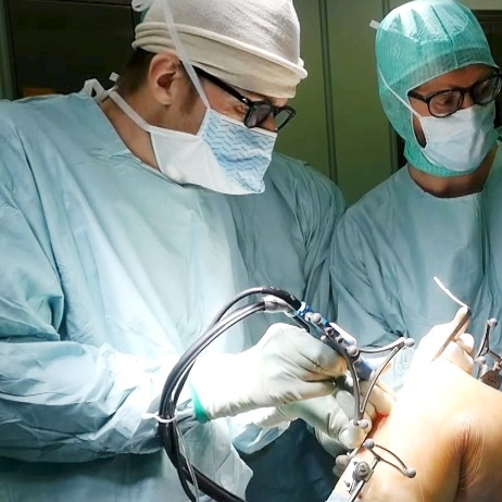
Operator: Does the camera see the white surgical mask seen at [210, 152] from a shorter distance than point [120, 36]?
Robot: yep
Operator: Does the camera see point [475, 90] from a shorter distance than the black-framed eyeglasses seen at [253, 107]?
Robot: nope
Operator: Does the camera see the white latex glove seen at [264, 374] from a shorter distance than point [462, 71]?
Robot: yep
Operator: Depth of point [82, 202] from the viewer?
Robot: It's roughly 1.49 meters from the lens.
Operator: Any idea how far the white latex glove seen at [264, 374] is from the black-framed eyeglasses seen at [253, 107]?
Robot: Just about 0.37 meters.
